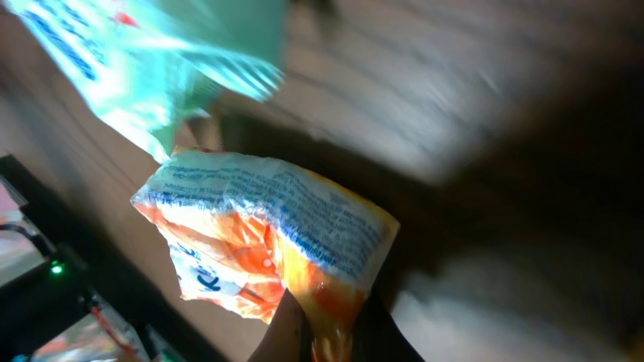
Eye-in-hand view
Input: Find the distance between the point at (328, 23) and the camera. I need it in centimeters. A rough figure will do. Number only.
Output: 7
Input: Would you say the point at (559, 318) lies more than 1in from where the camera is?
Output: yes
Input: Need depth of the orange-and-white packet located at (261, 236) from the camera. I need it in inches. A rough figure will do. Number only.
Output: 3
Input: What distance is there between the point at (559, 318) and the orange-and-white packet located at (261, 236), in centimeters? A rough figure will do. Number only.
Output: 7
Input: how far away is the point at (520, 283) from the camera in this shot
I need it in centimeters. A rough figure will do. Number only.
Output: 7
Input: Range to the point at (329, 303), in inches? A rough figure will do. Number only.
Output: 3
